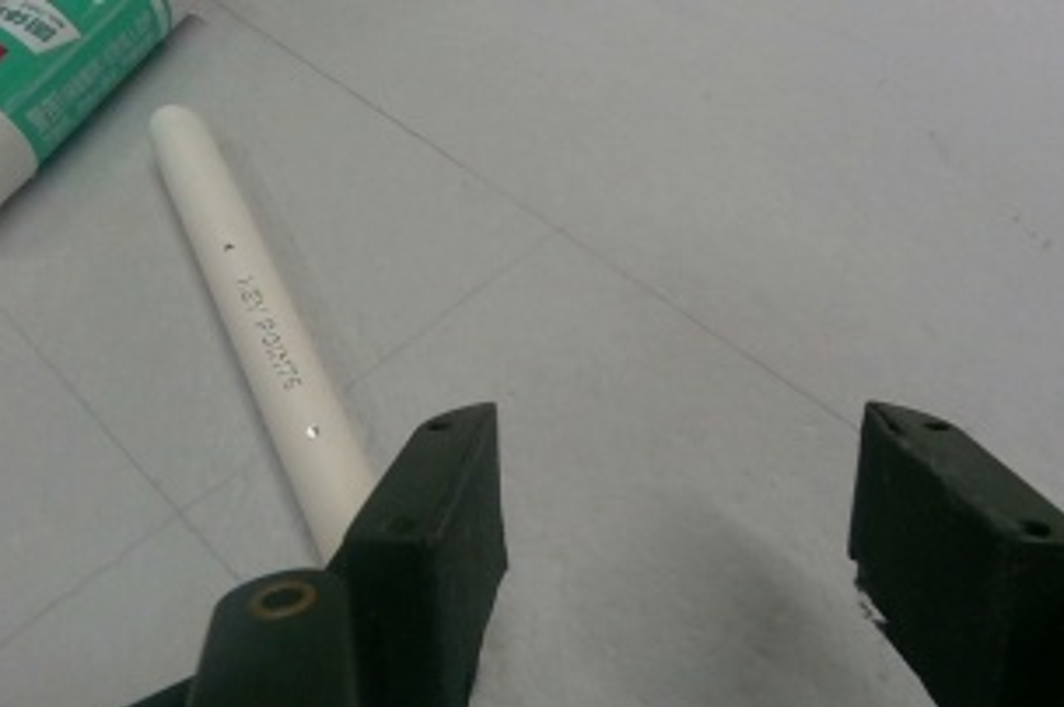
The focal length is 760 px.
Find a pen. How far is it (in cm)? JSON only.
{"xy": [260, 327], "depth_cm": 13.4}
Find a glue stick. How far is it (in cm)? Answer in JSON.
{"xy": [26, 85], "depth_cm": 15.8}
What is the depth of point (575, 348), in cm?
15.0
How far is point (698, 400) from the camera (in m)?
0.144
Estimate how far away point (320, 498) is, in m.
0.120
